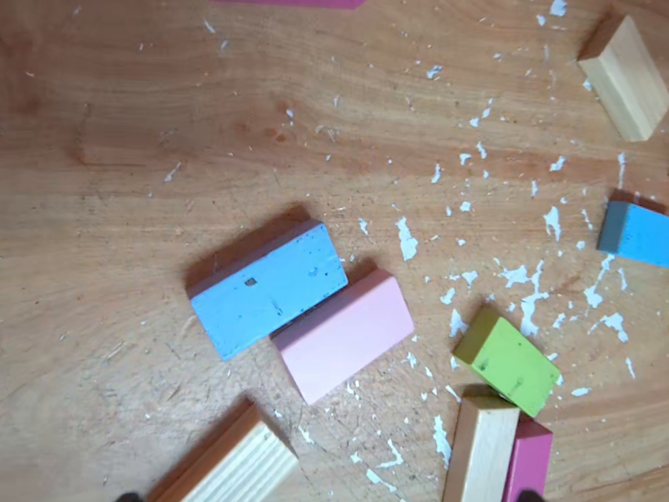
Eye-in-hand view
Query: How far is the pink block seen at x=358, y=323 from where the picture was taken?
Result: 0.200 meters
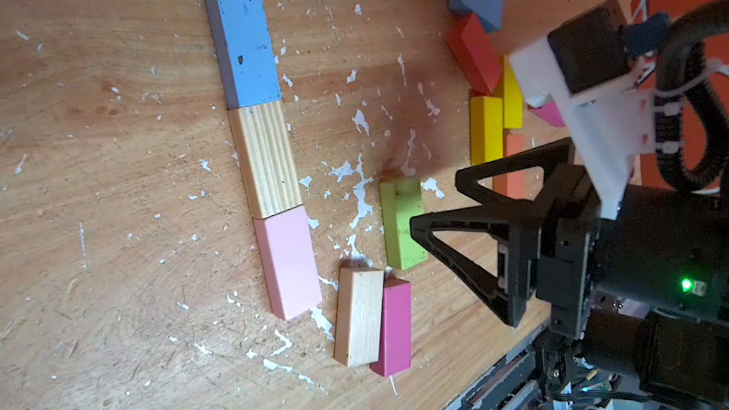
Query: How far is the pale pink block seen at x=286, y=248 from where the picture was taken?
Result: 0.254 meters
